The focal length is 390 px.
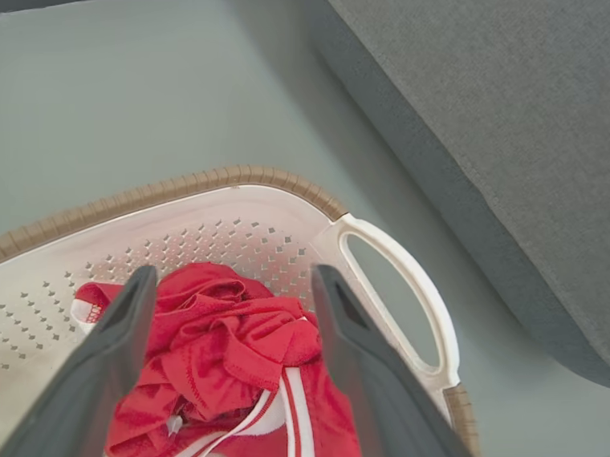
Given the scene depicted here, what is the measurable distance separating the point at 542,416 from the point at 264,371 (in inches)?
15.40

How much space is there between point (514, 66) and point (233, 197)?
222mm

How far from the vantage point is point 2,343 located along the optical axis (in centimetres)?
20.4

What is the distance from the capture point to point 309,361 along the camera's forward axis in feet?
0.662

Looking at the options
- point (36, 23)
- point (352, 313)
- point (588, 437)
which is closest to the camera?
point (352, 313)

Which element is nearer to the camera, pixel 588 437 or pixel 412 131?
pixel 412 131

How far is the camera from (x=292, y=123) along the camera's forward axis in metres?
0.444

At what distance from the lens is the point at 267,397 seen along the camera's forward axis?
0.196 m

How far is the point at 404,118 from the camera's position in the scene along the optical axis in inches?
15.43

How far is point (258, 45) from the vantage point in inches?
18.38

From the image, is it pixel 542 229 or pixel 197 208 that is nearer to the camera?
pixel 197 208

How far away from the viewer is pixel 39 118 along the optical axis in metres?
0.316

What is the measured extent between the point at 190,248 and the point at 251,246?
4.5 centimetres

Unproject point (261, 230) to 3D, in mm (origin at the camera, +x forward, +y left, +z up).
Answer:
(266, 30, -2)

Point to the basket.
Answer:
[41,228]

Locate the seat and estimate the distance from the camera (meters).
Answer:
(561, 118), 0.298 meters

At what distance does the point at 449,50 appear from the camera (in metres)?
0.331

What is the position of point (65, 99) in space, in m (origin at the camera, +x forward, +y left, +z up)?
(0.334, 0.220, 0.122)

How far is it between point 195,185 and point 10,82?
0.817 ft

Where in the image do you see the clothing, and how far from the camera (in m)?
(233, 360), 0.188 m
